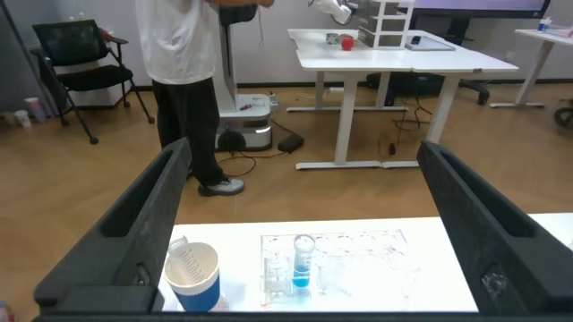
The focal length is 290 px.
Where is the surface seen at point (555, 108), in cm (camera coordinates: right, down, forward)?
(275.9, -51.7, 288.4)

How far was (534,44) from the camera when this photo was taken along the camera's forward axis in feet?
10.754

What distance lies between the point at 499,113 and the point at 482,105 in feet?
0.632

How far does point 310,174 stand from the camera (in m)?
1.918

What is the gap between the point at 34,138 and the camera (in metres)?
2.300

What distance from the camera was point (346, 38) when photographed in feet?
5.992

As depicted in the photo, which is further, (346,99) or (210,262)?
(346,99)

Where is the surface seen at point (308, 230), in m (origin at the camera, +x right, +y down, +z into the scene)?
(0.053, 0.140, 0.574)

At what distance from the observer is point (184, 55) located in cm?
124.1

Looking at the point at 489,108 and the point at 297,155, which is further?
the point at 489,108

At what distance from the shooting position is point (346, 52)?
1.769m

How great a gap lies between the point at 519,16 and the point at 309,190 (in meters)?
2.790

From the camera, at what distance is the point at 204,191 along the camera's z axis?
1712 millimetres

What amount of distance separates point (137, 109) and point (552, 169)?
3437 mm

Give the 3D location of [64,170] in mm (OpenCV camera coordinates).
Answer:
(-1477, 71, 1941)

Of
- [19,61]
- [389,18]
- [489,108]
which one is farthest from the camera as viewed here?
[489,108]

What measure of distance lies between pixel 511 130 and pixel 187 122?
2.679 m

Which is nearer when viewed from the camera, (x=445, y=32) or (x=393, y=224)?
(x=393, y=224)

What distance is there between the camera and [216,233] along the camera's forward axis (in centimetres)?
56.3

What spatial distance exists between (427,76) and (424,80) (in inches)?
3.88

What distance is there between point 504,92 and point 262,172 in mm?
3078

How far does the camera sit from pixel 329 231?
57.3 cm

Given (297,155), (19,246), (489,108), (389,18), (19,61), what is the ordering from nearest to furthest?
1. (19,246)
2. (389,18)
3. (297,155)
4. (19,61)
5. (489,108)
